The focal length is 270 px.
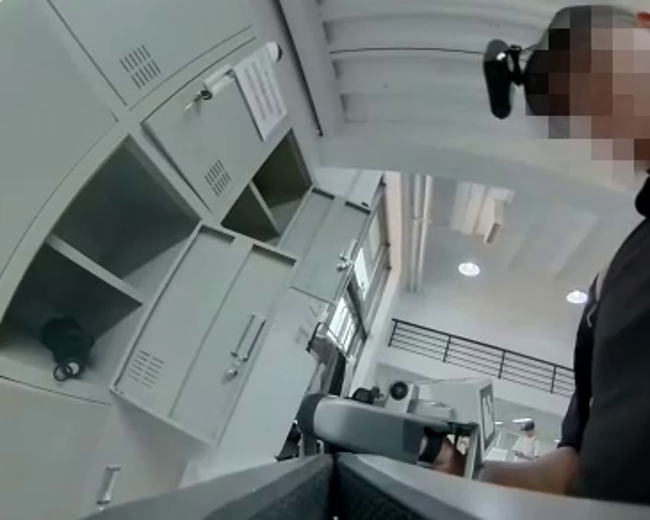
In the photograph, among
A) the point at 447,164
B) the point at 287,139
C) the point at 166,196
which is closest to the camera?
the point at 166,196

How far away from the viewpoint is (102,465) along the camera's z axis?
0.38 m

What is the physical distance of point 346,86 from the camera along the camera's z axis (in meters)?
1.85

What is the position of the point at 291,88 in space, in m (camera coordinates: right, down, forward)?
(-0.212, -1.089, 1.641)

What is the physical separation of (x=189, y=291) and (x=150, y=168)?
0.892ft

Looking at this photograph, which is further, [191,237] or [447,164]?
[447,164]

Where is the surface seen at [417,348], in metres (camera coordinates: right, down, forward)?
(2.191, 2.005, 5.831)

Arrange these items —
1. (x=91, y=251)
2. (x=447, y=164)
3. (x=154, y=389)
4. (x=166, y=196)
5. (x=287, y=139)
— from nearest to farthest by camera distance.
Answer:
(x=154, y=389), (x=166, y=196), (x=91, y=251), (x=287, y=139), (x=447, y=164)

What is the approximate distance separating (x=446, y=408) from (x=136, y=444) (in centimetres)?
70.0

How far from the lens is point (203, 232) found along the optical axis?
63.6 centimetres

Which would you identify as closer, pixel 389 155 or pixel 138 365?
pixel 138 365

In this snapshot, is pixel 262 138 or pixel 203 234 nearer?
pixel 203 234

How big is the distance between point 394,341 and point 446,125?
16.927ft

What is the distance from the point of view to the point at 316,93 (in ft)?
5.83

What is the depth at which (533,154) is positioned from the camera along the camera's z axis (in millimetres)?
1535

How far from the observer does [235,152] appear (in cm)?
70.2

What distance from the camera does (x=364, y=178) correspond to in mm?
3100

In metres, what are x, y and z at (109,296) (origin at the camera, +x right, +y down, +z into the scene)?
(-0.522, 0.060, 0.557)

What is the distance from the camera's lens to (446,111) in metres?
1.71

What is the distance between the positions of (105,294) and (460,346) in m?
6.61

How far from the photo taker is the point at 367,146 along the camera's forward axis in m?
1.94

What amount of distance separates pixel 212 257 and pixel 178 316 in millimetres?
152

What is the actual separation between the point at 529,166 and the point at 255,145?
1.73 m
